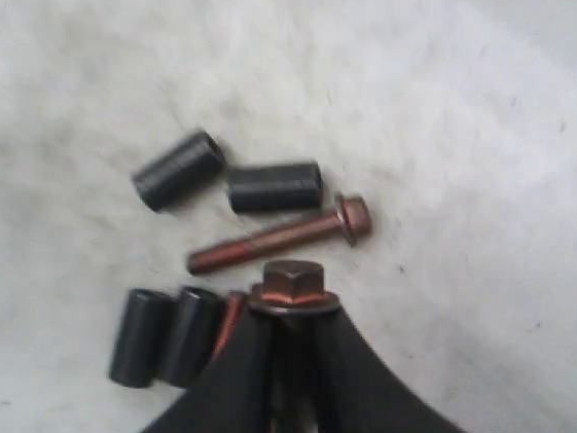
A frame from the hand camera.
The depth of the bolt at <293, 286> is 4.1 inches.
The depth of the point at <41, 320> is 8.5 inches.
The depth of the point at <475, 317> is 7.2 inches.
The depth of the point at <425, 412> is 2.9 inches.
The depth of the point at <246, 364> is 3.5 inches.
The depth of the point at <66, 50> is 8.5 inches.
